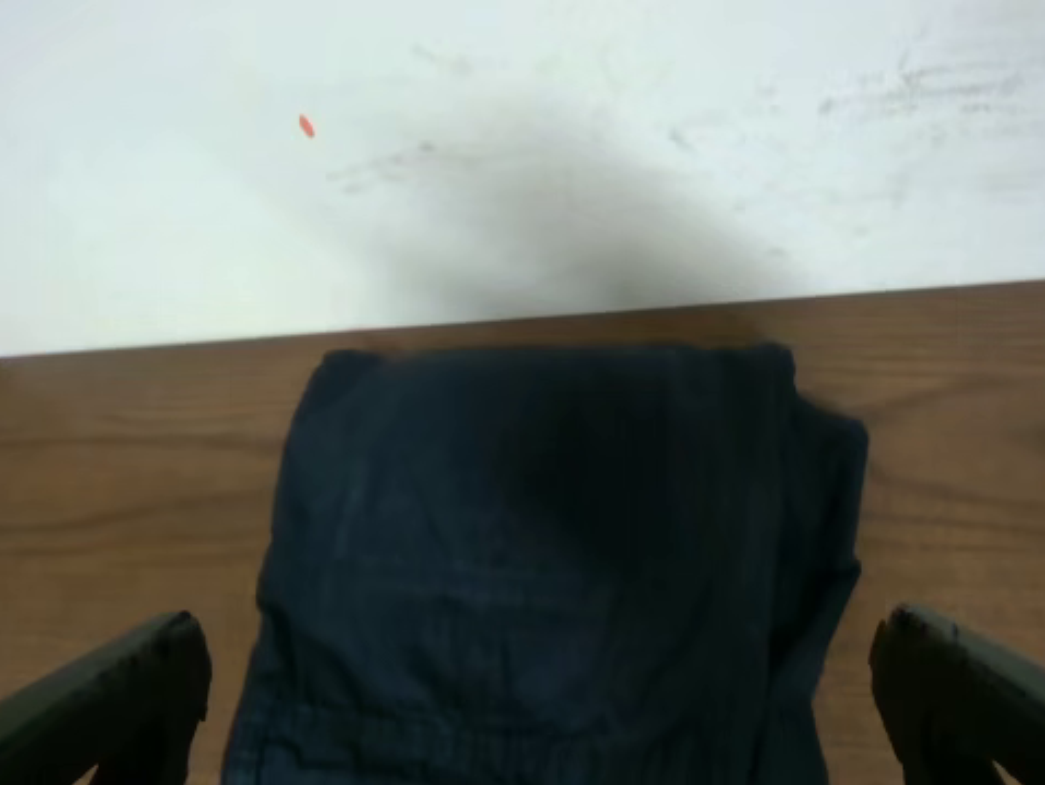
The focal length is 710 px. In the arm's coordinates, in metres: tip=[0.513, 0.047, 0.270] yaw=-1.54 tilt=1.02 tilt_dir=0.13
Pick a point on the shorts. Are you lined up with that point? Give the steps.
Shorts: at (558, 571)
Going straight down, the gripper lands at: (635, 779)
Gap right in the image ≈ -0.028 m
Gap up in the image ≈ 0.085 m
Image right, in the arm's axes = (cos(yaw), sin(yaw)) = (cos(-1.54), sin(-1.54)) = (0.031, -1.000)
Image up, in the arm's axes = (-sin(yaw), cos(yaw)) = (1.000, 0.031)
Move = gap right × image right + gap up × image up = -0.028 × (0.031, -1.000) + 0.085 × (1.000, 0.031) = (0.084, 0.031) m
Target = tip + move = (0.513, 0.047) + (0.084, 0.031) = (0.597, 0.078) m
Length of the move = √(0.084² + 0.031²) = 0.090 m
Lined up (within 0.02 m)? 0.090 ≥ 0.02, so no
